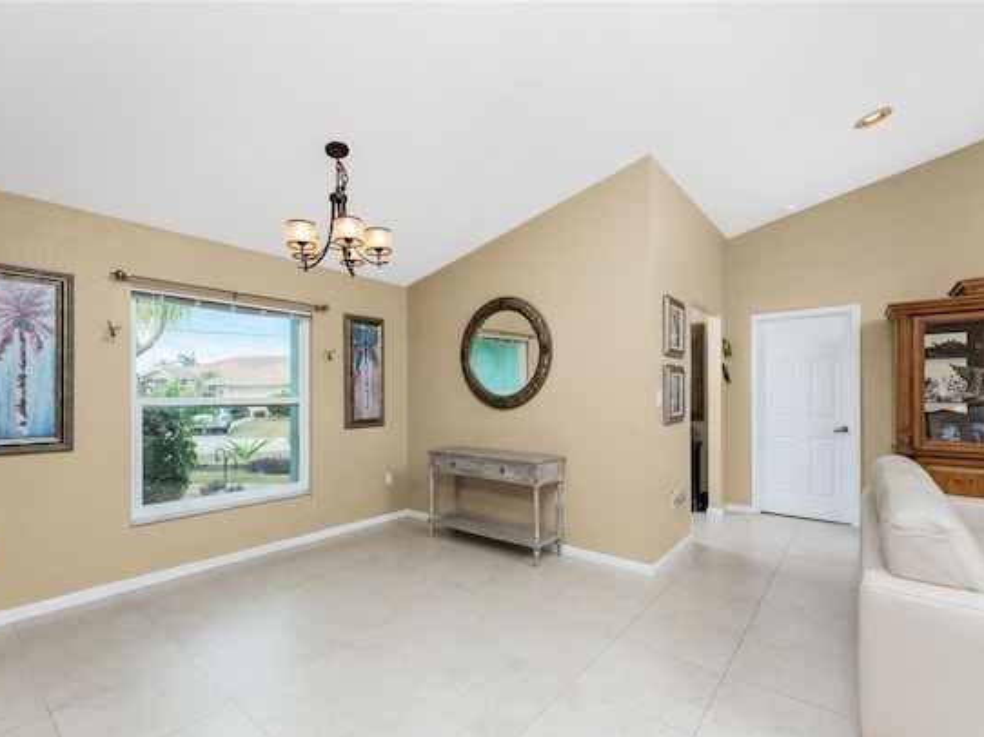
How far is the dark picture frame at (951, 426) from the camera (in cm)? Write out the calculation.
Edge pixels: (925, 427), (971, 427)
Physical size ≈ 33.8 cm
Size in the image = 971 - 925 = 46 px
Focal length ≈ 490 px
Depth = focal length × physical size / size in the image = 490 × 33.8 / 46 = 360.0 cm
